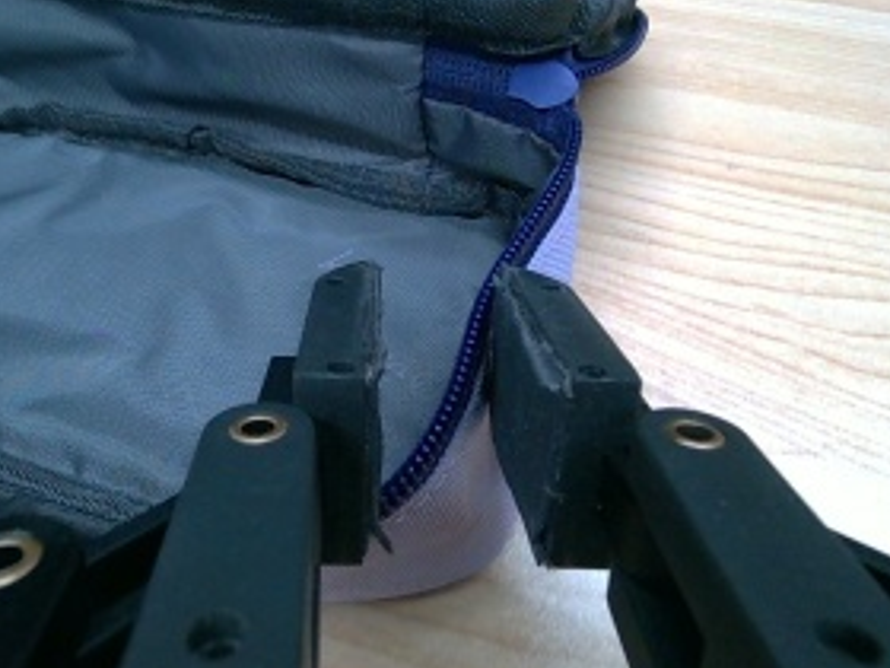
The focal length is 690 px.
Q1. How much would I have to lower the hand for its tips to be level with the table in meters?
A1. 0.028

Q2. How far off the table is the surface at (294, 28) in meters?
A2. 0.030

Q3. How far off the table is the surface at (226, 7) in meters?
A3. 0.033

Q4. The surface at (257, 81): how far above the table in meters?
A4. 0.018

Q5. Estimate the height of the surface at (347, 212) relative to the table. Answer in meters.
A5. 0.000

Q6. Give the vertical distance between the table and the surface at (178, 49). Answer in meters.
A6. 0.022

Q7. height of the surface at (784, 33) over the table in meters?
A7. 0.000

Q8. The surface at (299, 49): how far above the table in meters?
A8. 0.026

